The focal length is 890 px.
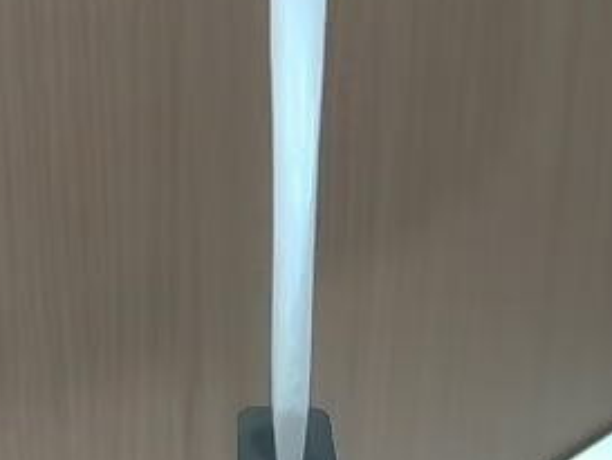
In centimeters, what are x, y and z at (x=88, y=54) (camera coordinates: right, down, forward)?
(-7.4, -6.0, 29.8)

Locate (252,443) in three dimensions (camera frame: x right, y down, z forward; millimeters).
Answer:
(-10, 39, 161)

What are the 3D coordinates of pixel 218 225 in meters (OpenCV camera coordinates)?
(-0.036, -0.002, 0.355)

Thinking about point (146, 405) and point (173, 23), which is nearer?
point (173, 23)

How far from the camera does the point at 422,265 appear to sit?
1.506ft

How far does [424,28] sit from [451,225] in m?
0.107

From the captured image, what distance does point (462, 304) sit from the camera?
19.45 inches

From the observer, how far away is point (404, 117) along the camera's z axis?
1.392 feet

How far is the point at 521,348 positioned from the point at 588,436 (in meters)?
0.142

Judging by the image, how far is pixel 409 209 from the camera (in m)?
0.442

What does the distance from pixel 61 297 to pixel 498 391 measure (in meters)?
0.318

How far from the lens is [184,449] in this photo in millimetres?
368

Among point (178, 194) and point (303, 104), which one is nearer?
point (303, 104)

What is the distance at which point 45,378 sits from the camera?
1.023 ft

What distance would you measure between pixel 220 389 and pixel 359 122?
0.134 m

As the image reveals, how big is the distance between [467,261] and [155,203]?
216 mm

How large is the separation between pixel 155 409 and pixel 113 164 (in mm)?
104

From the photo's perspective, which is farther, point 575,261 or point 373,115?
point 575,261

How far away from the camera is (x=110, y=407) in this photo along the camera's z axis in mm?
335

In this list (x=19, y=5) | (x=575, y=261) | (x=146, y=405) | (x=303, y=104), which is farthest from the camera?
(x=575, y=261)

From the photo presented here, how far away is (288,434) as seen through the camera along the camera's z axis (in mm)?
156

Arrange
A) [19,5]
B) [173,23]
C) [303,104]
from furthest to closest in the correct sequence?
[173,23]
[19,5]
[303,104]

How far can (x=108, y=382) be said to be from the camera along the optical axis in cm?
33.3
